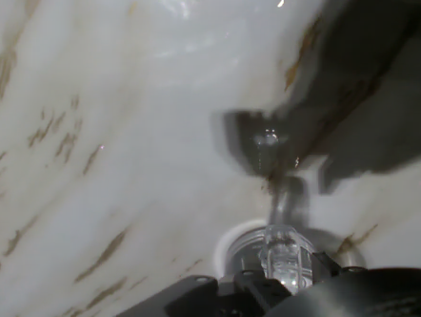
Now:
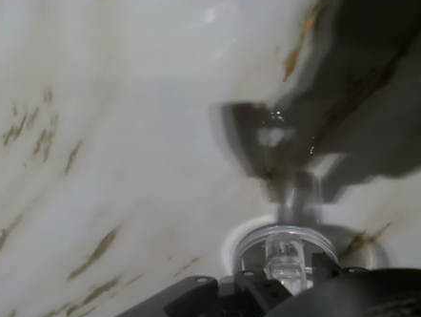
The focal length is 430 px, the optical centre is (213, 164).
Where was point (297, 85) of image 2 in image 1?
[293, 96]
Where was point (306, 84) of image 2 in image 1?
[302, 95]
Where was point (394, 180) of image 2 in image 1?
[379, 184]
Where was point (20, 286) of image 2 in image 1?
[26, 290]
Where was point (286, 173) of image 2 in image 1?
[280, 178]
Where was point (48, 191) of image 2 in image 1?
[64, 192]
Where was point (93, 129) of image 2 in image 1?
[112, 133]
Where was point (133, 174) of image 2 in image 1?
[145, 176]
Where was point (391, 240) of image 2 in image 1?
[377, 241]
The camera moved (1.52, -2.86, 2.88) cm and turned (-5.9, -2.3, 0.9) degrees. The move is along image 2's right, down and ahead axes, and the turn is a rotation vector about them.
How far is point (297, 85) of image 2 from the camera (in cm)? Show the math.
In image 1: (293, 96)
Lens distortion: small
Without the rotation = (293, 96) rotated by (5.9, 2.3, -0.9) degrees = (312, 47)
Parallax in y = 47 - 85 = -38 px
Pixels from centre = 47 - 164 = -117 px
Depth = (focal length · move down - pixels from centre · move ahead) / parallax = (430 · (-2.86) - (-117) · 2.88) / (-38) = (-1229.8 - (-336.96)) / (-38) = -892.84 / (-38) = 23.5 cm
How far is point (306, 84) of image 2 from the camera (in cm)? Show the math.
In image 1: (302, 95)
Lens distortion: small
Without the rotation = (302, 95) rotated by (5.9, 2.3, -0.9) degrees = (321, 46)
Parallax in y = 46 - 84 = -38 px
Pixels from centre = 46 - 164 = -118 px
Depth = (focal length · move down - pixels from centre · move ahead) / parallax = (430 · (-2.86) - (-118) · 2.88) / (-38) = (-1229.8 - (-339.84)) / (-38) = -889.96 / (-38) = 23.4 cm
